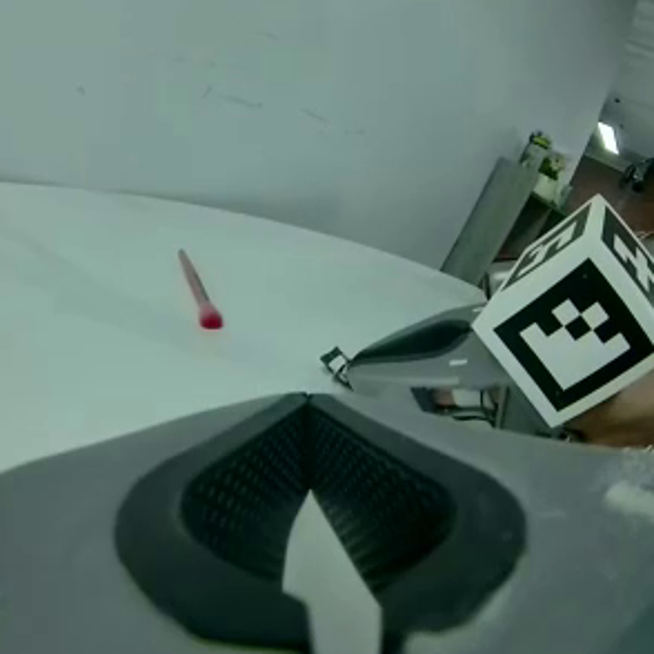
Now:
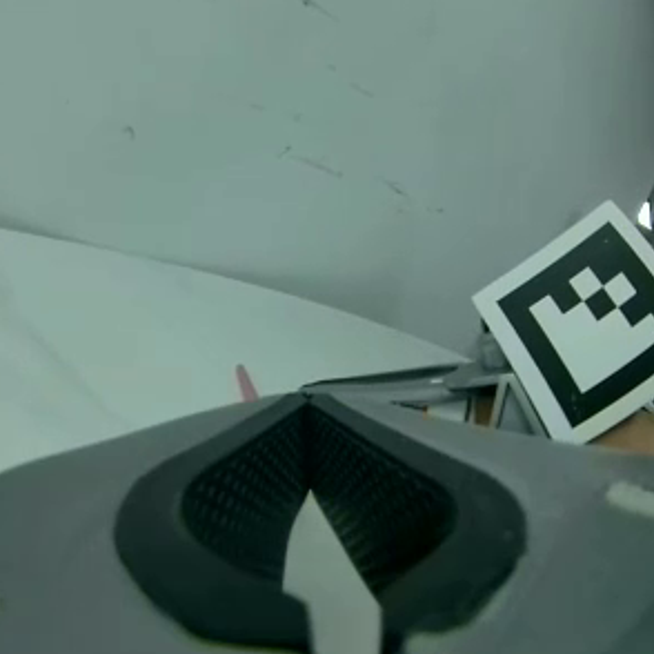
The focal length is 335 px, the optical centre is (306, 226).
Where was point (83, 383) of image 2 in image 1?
[65, 264]
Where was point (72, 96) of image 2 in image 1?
[35, 71]
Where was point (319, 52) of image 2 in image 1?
[224, 7]
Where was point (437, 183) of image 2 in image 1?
[353, 106]
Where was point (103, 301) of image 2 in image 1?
[77, 219]
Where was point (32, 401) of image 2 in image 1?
[30, 275]
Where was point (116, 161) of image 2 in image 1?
[76, 116]
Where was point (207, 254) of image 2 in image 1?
[159, 183]
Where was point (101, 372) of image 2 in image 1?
[78, 258]
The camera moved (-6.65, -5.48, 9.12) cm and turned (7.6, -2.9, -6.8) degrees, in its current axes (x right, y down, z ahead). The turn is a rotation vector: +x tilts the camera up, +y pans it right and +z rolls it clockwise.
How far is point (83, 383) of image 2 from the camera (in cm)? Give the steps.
In image 1: (65, 264)
Lens distortion: too large to triangulate
Depth by eye ≈ 17.8 cm
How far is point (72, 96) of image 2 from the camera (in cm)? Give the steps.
In image 1: (35, 71)
Lens distortion: too large to triangulate
Depth by eye ≈ 24.6 cm
